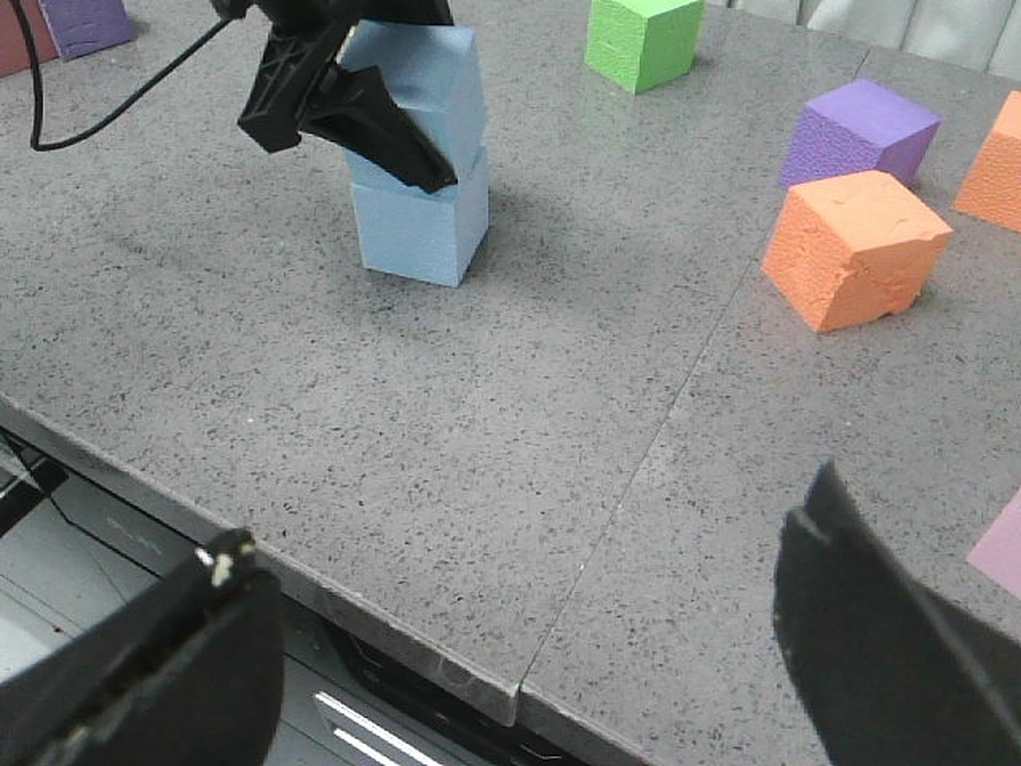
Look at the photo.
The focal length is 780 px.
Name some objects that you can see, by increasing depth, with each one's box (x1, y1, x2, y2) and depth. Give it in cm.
1. pink foam block: [968, 492, 1021, 598], 33.5 cm
2. orange foam block: [763, 171, 952, 332], 39.7 cm
3. purple foam block: [780, 80, 941, 187], 47.7 cm
4. orange foam block: [954, 91, 1021, 233], 50.3 cm
5. green foam block: [585, 0, 704, 93], 58.3 cm

